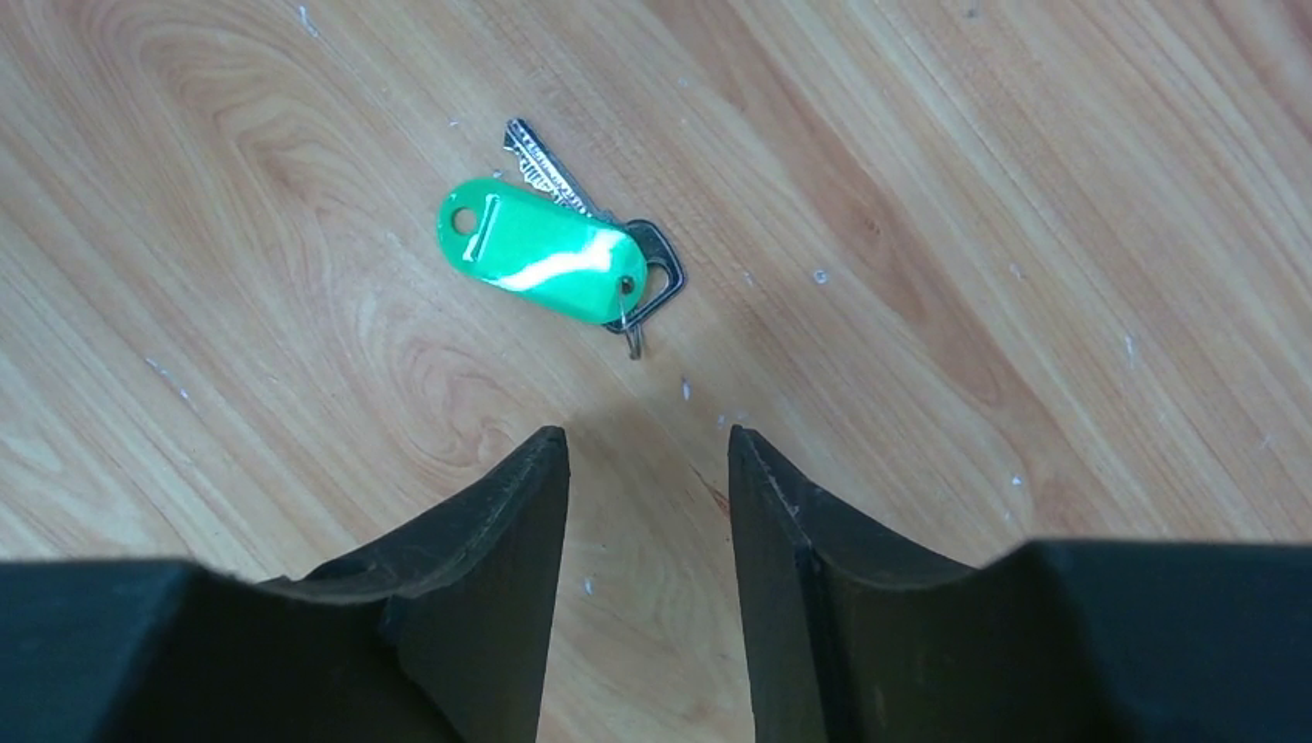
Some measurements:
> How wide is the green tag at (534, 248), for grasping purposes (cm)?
Something like 2.1 centimeters.
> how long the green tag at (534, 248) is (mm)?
Roughly 49 millimeters.
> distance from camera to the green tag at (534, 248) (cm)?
Estimated at 14.5 centimeters.
